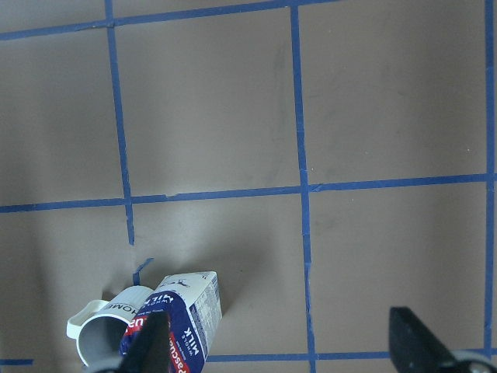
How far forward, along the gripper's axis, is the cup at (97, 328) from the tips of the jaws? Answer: 11.5 inches in the pointing direction.
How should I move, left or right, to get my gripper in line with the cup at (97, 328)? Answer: left
